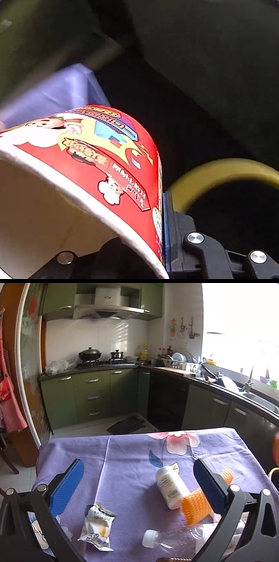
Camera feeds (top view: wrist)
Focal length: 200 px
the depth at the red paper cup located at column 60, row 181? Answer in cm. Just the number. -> 5.4
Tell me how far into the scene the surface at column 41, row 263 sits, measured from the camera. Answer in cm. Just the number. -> 12.1
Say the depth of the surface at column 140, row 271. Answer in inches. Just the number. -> 2.6
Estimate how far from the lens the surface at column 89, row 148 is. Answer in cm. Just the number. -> 7.7
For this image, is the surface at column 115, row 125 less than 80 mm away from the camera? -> no
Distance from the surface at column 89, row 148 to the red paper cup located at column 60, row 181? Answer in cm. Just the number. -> 2.5
